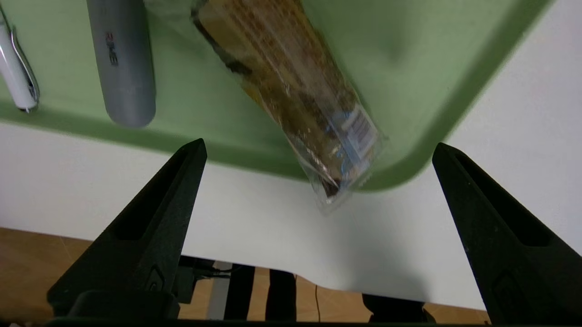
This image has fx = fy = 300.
- Can you measure the surface at x=227, y=158 to the surface at x=455, y=204 (centimetres)? No need to be exact. Number only.
= 13
- I need to know if the surface at x=370, y=87 is closer than 40 cm to the camera. True or false?
= True
- the camera and the surface at x=373, y=224 more than 10 cm apart? True or false?
= True
- Along the viewing direction, how far away is the surface at x=455, y=204 (centimetres)? No need to be exact. Number only.
= 10
- If you measured from the camera, would the surface at x=480, y=69 or the surface at x=273, y=258 be closer?
= surface at x=480, y=69
- From where this photo was taken, how far away is the surface at x=227, y=158 (centimetres)? No need to be exact. Number only.
= 19
